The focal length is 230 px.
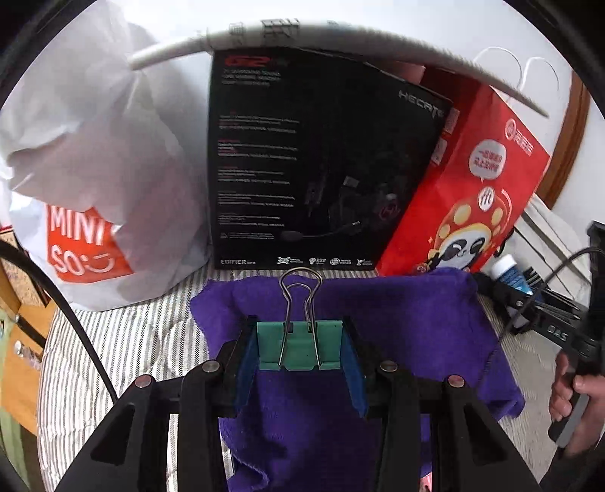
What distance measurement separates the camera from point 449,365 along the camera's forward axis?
21.7 centimetres

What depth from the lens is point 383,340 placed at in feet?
0.760

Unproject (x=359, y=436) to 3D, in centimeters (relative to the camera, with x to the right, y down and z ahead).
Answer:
(5.4, 15.4, 15.9)

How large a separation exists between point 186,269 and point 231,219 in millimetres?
80

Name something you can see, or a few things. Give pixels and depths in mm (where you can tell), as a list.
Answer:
- red panda paper bag (464,182): 195 mm
- tube (506,270)
- green binder clip (300,346): 108 mm
- purple cloth (397,321): 249 mm
- white Miniso plastic bag (87,182)
- black headset box (314,162): 183 mm

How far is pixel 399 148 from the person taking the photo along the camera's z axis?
17.8 centimetres

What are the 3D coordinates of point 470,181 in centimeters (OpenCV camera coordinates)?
(19.0, -9.0, 19.4)

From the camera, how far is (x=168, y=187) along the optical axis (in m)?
0.148

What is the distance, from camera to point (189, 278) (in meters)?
0.248

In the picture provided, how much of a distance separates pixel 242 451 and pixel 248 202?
0.666 ft

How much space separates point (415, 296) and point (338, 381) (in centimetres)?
14.7

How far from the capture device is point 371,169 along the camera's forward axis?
193 millimetres

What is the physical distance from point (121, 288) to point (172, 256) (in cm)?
6.0

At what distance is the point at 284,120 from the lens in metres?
0.152

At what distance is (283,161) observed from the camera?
0.178 meters

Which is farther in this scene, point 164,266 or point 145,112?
point 164,266

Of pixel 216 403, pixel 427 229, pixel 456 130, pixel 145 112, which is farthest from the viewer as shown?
pixel 427 229

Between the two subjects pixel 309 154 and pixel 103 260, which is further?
pixel 309 154
